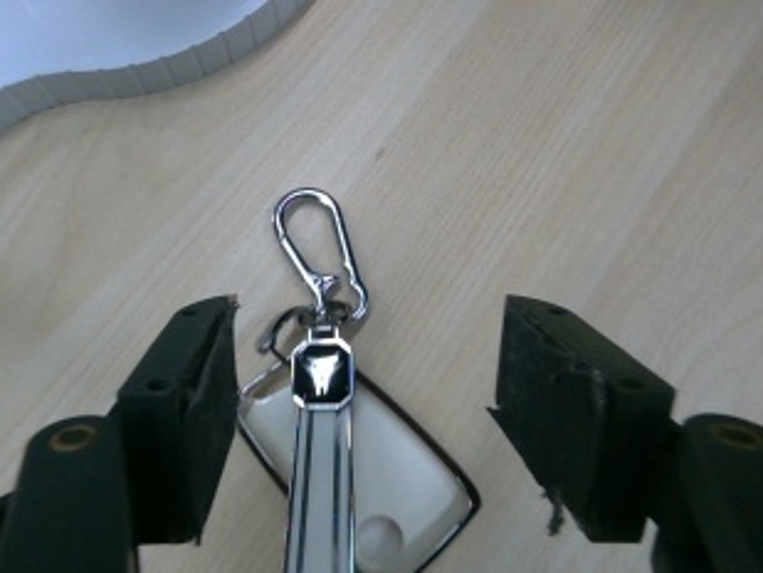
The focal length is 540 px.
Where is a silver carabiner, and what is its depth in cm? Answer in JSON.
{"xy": [324, 282], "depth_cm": 16.4}
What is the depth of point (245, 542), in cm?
15.3
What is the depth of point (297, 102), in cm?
18.0
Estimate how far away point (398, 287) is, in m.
0.17
